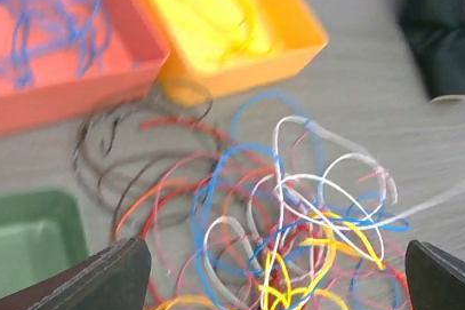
- If this photo were printed on thin paper, held up to a light and viewed from the back, on which side would the green tray located at (15, 240) be: right or left?
- right
- Going by the picture, should the green tray located at (15, 240) be shifted left or right to make it less off-centre?
- right
